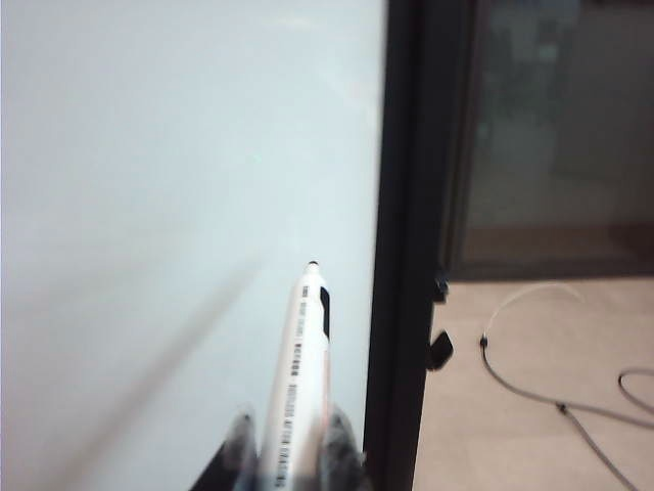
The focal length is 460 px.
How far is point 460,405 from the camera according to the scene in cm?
145.8

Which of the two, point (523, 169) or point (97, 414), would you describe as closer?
point (97, 414)

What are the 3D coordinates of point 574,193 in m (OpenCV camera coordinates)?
(1.050, -0.218, 2.027)

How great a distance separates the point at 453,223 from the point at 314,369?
197.8 cm

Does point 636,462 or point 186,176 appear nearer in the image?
point 186,176

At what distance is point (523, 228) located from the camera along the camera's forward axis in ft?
6.821

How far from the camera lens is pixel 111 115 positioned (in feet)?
0.791

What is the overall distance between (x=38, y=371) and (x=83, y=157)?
0.496 ft

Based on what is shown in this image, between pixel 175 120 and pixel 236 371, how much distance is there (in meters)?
0.164

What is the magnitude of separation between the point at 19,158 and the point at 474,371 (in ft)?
5.218

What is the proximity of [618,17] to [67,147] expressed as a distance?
2.069 metres

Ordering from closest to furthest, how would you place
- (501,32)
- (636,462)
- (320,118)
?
1. (320,118)
2. (636,462)
3. (501,32)

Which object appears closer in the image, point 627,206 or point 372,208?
point 372,208

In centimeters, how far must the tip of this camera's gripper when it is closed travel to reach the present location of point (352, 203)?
18.2

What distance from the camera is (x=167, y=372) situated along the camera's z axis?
1.006 ft

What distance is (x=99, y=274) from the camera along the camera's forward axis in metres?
0.277

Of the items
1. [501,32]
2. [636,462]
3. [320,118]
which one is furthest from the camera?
[501,32]

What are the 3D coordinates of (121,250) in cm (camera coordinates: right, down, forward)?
(-12.3, 0.4, 27.1)

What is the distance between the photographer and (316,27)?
228mm

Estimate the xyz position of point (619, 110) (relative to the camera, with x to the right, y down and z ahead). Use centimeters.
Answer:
(116.0, -53.8, 188.6)

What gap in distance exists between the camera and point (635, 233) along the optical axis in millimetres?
2139

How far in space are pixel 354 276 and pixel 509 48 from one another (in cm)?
176.8

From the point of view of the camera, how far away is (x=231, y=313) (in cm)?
29.2

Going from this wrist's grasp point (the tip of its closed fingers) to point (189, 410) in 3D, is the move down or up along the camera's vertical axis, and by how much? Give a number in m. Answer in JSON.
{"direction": "down", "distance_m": 0.077}

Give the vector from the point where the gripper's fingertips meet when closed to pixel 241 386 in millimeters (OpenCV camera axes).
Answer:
(-52, 58, 218)

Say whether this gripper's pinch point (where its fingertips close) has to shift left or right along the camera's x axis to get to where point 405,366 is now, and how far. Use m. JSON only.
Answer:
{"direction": "right", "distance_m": 0.055}

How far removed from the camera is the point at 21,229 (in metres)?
0.264
